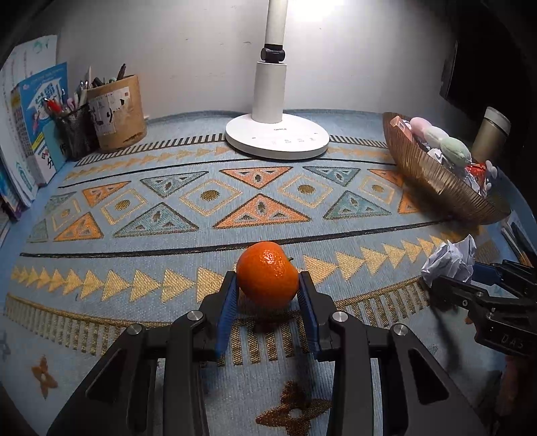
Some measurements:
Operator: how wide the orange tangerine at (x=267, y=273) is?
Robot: about 31 millimeters
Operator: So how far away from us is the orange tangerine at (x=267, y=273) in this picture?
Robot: about 100 millimeters
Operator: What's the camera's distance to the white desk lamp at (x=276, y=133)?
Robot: about 268 millimeters
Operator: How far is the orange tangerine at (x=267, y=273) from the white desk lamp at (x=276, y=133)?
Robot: about 226 millimeters
